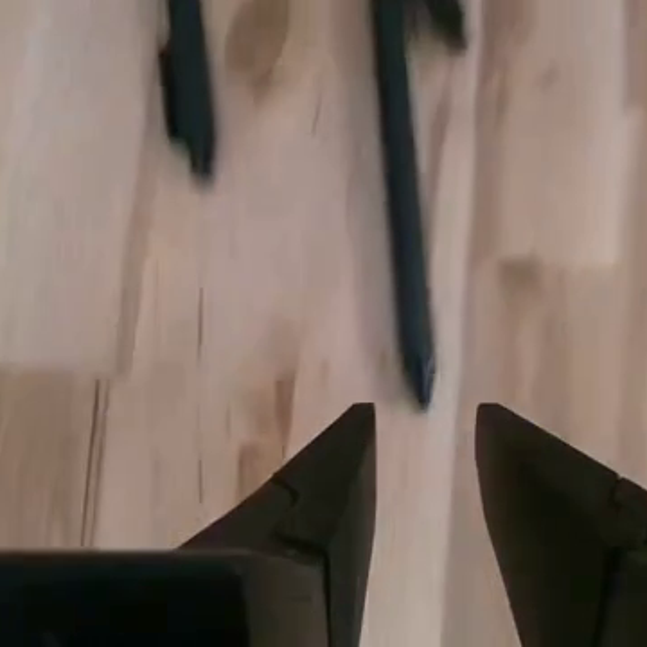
- gripper cam: up or down to line up with the dark pen near (398, 141)?
- Up.
- Depth reading at the dark pen near (398, 141)? Round it. Say it as you would aloud.
- Sixteen centimetres.
